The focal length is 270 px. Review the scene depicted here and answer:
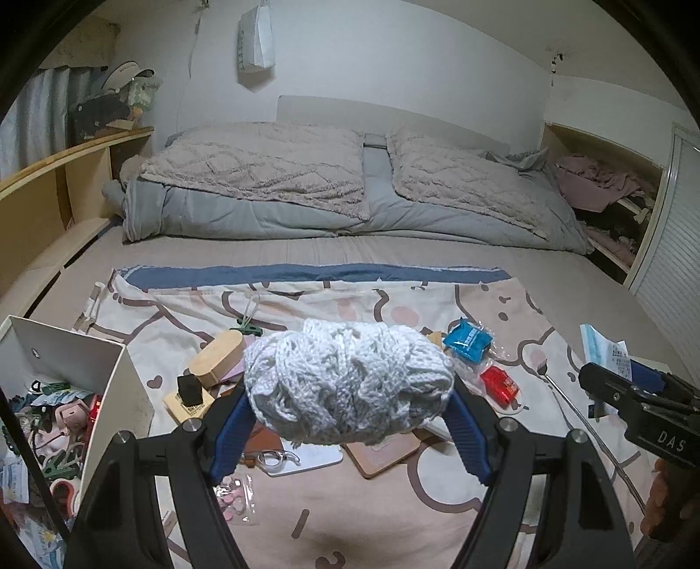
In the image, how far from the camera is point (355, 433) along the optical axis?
0.083 m

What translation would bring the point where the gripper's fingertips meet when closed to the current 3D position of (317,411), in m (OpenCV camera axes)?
(-0.009, 0.000, -0.051)

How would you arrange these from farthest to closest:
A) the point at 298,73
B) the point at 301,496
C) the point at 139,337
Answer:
1. the point at 298,73
2. the point at 139,337
3. the point at 301,496

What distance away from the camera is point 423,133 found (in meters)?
0.987

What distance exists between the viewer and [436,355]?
9.3 centimetres

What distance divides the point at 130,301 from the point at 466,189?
0.975 meters

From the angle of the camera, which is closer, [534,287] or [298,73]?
[534,287]

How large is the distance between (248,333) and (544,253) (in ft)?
3.519

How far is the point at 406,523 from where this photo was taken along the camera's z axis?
0.195 metres

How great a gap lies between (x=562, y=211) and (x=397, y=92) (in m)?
0.932

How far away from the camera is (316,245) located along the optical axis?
2.233 ft

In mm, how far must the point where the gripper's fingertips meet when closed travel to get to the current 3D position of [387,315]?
330

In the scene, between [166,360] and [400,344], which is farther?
[166,360]

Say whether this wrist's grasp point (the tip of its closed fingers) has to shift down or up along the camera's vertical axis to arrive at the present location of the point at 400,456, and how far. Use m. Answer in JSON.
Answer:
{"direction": "down", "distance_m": 0.135}

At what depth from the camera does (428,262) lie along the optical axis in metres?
0.671

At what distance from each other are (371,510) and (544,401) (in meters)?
0.315

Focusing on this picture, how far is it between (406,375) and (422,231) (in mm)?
781

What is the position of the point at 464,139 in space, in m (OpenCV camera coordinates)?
(0.551, -0.754, 1.020)

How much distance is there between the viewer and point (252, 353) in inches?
3.58

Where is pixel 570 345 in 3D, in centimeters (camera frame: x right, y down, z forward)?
(49.9, 10.2, 44.4)

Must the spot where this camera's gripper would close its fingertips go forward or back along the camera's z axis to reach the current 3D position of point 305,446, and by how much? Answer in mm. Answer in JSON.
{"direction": "forward", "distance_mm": 130}

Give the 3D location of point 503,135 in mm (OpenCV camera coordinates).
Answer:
(804, -845, 1023)

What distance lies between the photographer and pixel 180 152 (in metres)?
0.585

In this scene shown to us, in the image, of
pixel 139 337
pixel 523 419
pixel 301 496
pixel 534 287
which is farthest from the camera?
pixel 534 287

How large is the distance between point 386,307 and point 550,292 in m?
0.547

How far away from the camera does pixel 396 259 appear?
0.670 meters

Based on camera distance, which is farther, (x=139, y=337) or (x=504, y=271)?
(x=504, y=271)
